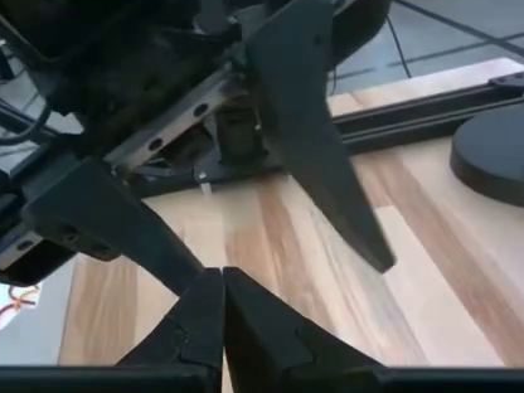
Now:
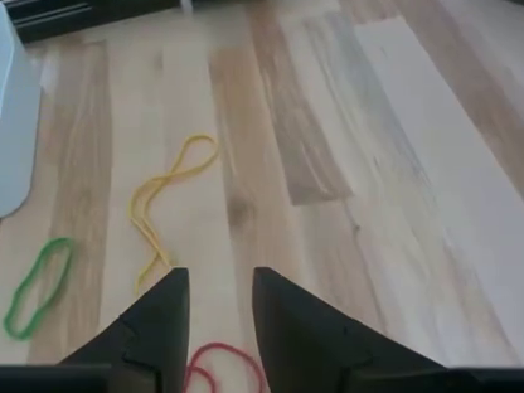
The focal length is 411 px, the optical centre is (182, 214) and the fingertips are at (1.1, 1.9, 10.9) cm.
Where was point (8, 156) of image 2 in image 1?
[40, 335]
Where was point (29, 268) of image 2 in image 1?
out of view
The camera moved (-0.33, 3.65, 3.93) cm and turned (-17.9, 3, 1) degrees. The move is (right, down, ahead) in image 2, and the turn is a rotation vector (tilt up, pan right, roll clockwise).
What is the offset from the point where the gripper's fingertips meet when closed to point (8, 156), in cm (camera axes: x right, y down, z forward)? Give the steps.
Match in image 1: (40, 335)
Lens distortion: small
Corrected for the turn = (40, 335) rotated by (17.9, -3, -1) degrees = (23, 207)
Disparity in y = 207 - 156 = 51 px
Pixels from centre = 207 - 214 = -7 px
Depth = (focal length × move down - pixels from centre × move ahead) / disparity = (411 × 3.65 - (-7) × 3.93) / 51 = (1500.15 - (-27.51)) / 51 = 1527.66 / 51 = 30.0 cm
Right of the camera = (x - centre x) × depth / focal length = (8 - 182) × 30.0 / 411 = -12.7 cm
Down from the camera = (y - centre y) × depth / focal length = (156 - 214) × 30.0 / 411 = -4.2 cm
Offset = (right, down, depth) - fingertips = (-12.7, -4.2, 30.0) - (1.1, 1.9, 10.9) = (-13.8, -6.1, 19.1) cm
Is that point where the fingertips would close? no
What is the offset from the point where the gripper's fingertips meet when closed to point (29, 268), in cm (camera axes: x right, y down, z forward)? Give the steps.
Match in image 1: out of view, so can't triangulate
Depth by eye ≈ 29.2 cm
Right of the camera = (x - centre x) × depth / focal length = (29 - 182) × 29.2 / 411 = -10.9 cm
Down from the camera = (y - centre y) × depth / focal length = (268 - 214) × 29.2 / 411 = 3.8 cm
Offset = (right, down, depth) - fingertips = (-10.9, 3.8, 29.2) - (1.1, 1.9, 10.9) = (-12.0, 1.9, 18.3) cm
Is that point where the fingertips would close? no
